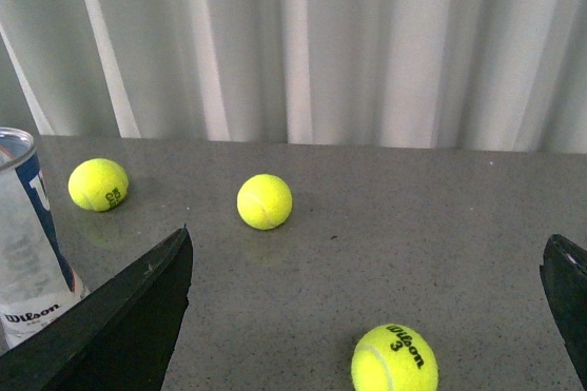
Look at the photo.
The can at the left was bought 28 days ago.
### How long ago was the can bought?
28 days ago.

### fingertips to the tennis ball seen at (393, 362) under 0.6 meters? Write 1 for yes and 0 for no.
1

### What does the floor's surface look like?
It is dark grey with fine speckles.

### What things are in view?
There are three tennis balls, a Wilson can, a pale curtain and dark gripper fingers on a grey surface.

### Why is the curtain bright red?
It isn't red; it's pale grey.

